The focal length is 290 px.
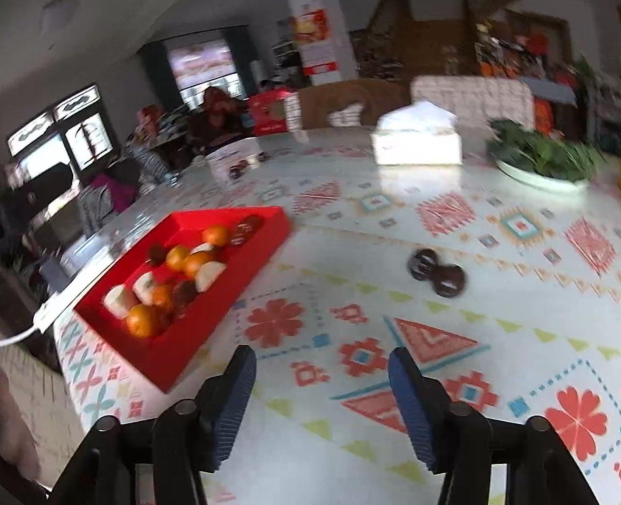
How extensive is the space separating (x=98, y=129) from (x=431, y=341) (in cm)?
566.8

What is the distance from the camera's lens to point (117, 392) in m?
0.208

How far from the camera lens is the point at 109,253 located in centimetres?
45.4

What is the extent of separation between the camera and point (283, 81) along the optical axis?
2731 mm

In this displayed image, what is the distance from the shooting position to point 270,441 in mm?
152

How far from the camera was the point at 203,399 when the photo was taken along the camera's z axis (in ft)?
0.241

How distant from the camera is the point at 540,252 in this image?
0.706 feet

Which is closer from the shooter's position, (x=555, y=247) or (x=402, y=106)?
(x=555, y=247)

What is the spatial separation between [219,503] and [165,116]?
458.0cm

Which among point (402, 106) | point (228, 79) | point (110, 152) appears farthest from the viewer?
point (228, 79)

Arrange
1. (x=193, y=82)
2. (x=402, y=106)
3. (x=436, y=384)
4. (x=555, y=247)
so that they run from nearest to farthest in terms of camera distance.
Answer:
(x=436, y=384) → (x=555, y=247) → (x=402, y=106) → (x=193, y=82)

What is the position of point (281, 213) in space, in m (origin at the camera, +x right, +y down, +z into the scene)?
(-0.034, -0.045, 0.329)

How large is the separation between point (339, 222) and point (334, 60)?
2.603 m

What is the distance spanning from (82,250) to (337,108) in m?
0.952

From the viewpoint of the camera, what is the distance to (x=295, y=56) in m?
2.500

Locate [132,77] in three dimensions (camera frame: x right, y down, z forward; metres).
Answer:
(-3.361, -3.394, 3.880)

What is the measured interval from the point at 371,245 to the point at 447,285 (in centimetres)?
10.6

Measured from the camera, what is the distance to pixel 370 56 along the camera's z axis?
9.843 feet

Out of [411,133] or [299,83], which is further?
[299,83]

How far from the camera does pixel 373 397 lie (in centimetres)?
16.2

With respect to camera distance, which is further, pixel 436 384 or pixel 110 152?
pixel 110 152

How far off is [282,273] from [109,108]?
5662mm

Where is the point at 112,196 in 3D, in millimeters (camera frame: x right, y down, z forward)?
(-857, -261, 1010)
